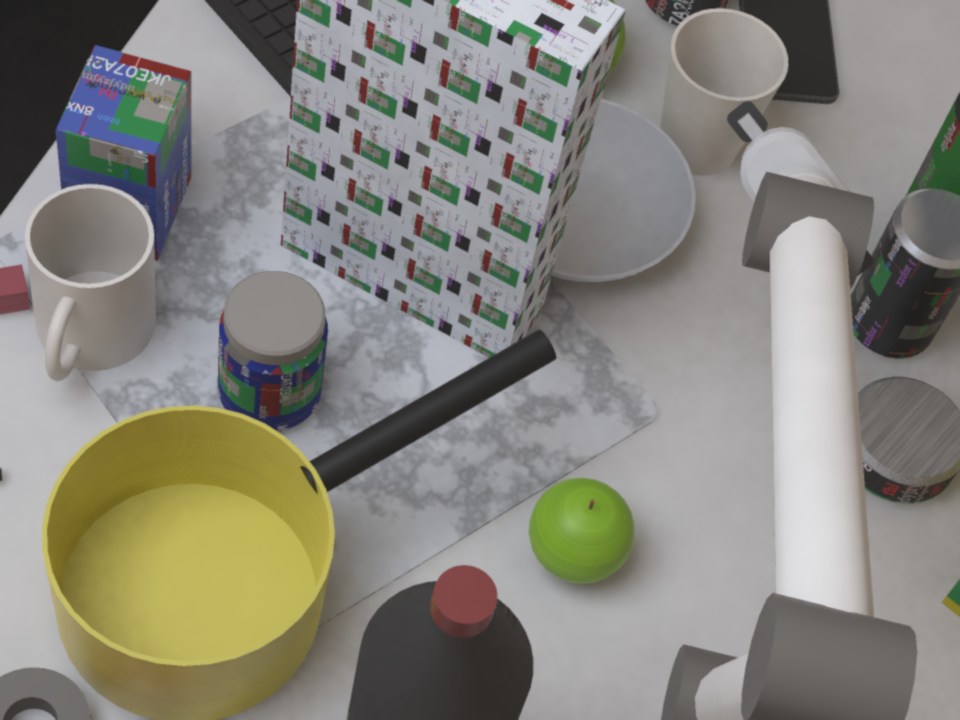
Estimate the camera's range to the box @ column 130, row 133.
1.26 m
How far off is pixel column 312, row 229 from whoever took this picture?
1.34 m
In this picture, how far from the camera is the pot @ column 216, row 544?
1.24 m
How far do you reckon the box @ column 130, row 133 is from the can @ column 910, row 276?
0.52 m
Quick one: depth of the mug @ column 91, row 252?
1.32 m
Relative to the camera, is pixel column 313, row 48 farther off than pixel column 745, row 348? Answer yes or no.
no
